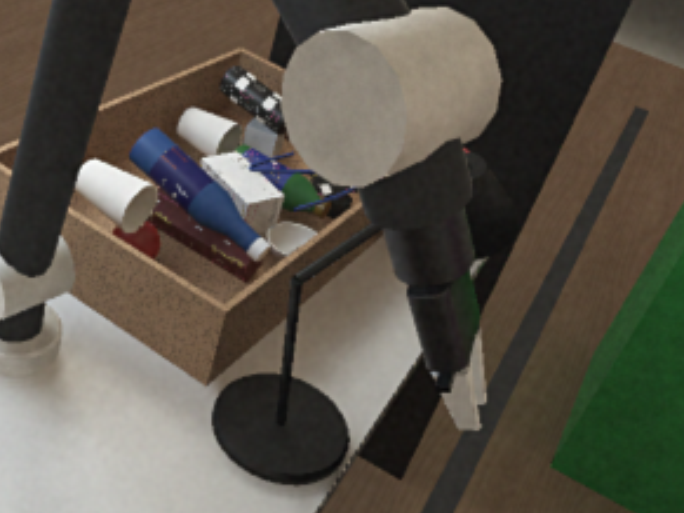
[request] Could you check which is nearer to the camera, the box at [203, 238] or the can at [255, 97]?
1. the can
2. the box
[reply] 2
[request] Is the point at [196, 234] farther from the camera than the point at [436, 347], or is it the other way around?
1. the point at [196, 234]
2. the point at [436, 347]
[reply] 1
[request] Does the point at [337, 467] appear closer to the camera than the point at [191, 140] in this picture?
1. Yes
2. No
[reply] 1
